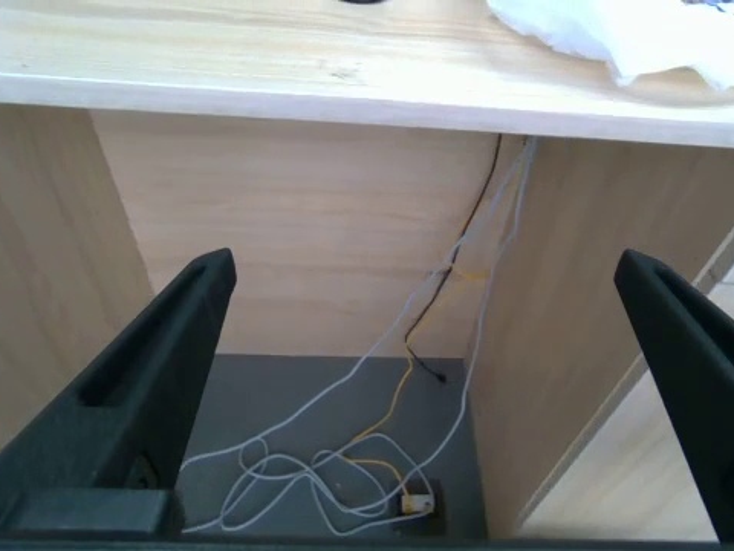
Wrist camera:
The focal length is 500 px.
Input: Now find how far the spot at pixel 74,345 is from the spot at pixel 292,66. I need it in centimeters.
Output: About 65.4 centimeters
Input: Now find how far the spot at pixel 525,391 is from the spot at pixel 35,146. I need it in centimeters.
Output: About 82.9 centimeters
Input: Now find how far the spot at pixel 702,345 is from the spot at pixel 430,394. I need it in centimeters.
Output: About 114.4 centimeters
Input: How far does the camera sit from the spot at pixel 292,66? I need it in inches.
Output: About 13.3 inches
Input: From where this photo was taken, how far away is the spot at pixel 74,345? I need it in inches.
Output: About 31.0 inches
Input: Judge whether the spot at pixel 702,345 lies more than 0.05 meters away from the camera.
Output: Yes
